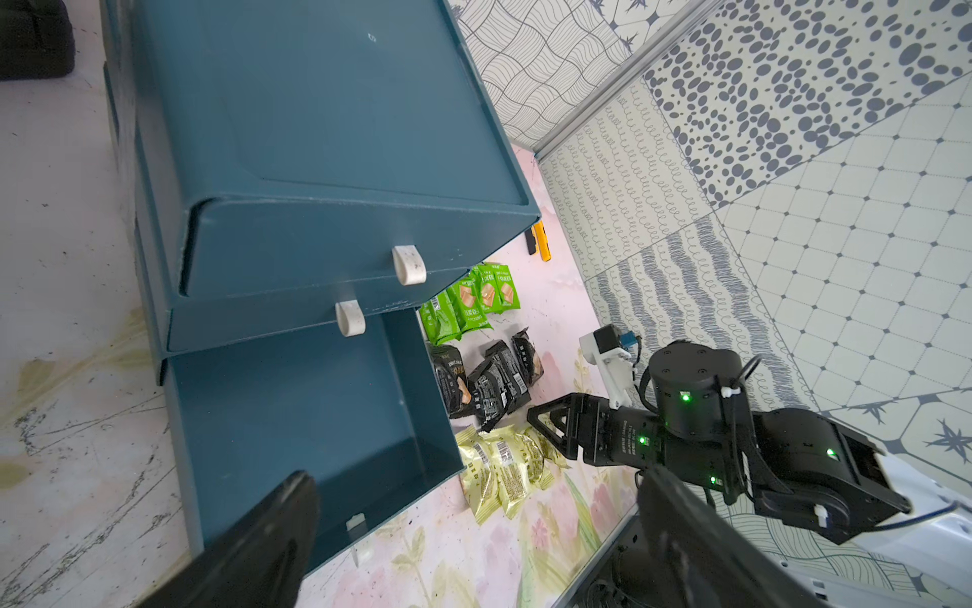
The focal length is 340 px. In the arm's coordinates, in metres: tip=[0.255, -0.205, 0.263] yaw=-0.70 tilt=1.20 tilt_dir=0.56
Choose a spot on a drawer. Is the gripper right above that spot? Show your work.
Drawer: pixel (312, 400)
Spot straight below the gripper: (269, 531)
Gap right in the picture ≈ 0.002 m
Gap up in the picture ≈ 0.091 m
Picture right, in the arm's axes = (cos(yaw), sin(yaw)) = (cos(-0.70), sin(-0.70)) = (0.765, -0.644)
Picture up, in the arm's axes = (-sin(yaw), cos(yaw)) = (0.644, 0.765)
Move = gap right × picture right + gap up × picture up = 0.002 × (0.765, -0.644) + 0.091 × (0.644, 0.765) = (0.060, 0.068) m
Goal = tip + move = (0.255, -0.205) + (0.060, 0.068) = (0.315, -0.137) m
Length of the move = √(0.060² + 0.068²) = 0.091 m
Lined up (within 0.02 m)? 0.091 ≥ 0.02, so no
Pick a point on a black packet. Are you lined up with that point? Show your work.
Black packet: pixel (531, 366)
Spot straight below the gripper: (269, 531)
Gap right in the picture ≈ 0.268 m
Gap up in the picture ≈ 0.192 m
Picture right, in the arm's axes = (cos(yaw), sin(yaw)) = (cos(-0.70), sin(-0.70)) = (0.765, -0.644)
Picture up, in the arm's axes = (-sin(yaw), cos(yaw)) = (0.644, 0.765)
Move = gap right × picture right + gap up × picture up = 0.268 × (0.765, -0.644) + 0.192 × (0.644, 0.765) = (0.329, -0.026) m
Goal = tip + move = (0.255, -0.205) + (0.329, -0.026) = (0.584, -0.231) m
Length of the move = √(0.329² + (-0.026)²) = 0.330 m
Lined up (within 0.02 m)? 0.330 ≥ 0.02, so no
